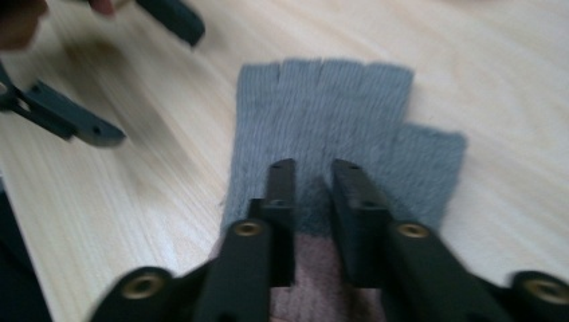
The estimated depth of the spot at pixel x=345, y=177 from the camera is 92 millimetres.
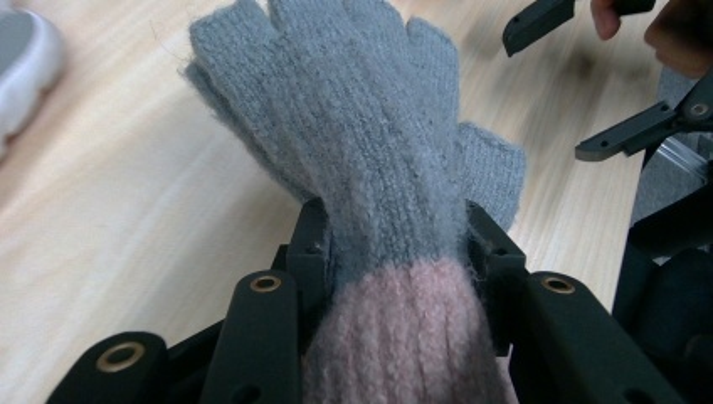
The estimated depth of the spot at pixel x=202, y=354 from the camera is 68 millimetres.
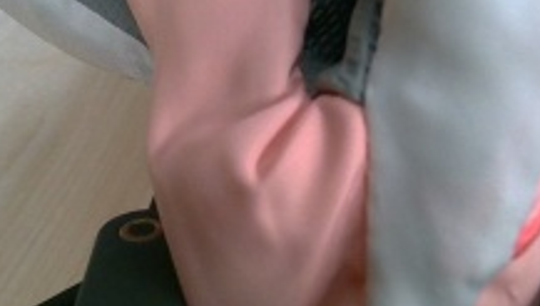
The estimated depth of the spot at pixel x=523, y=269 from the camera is 66 millimetres.
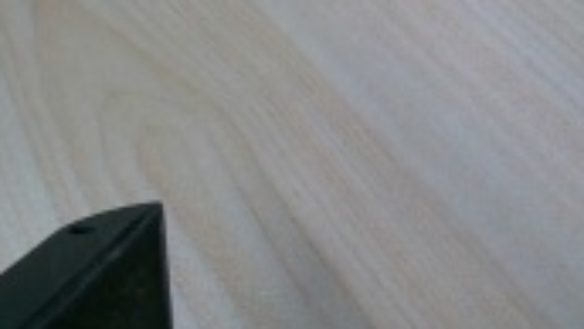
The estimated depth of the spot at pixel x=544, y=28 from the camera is 142 millimetres.
